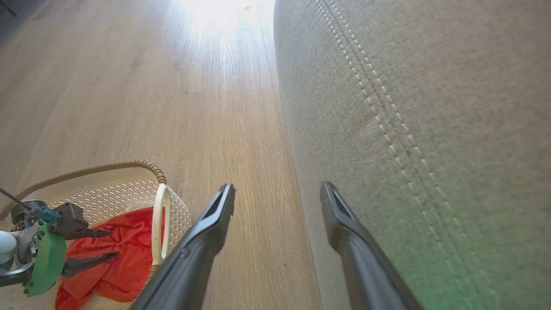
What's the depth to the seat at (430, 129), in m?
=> Roughly 0.099 metres from the viewpoint.
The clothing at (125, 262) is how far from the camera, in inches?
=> Close to 14.8 inches.
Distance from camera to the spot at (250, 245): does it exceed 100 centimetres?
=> no
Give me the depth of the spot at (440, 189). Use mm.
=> That's 88 millimetres.
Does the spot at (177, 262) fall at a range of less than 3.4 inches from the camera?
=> yes
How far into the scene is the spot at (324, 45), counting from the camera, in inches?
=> It's about 6.7 inches away.
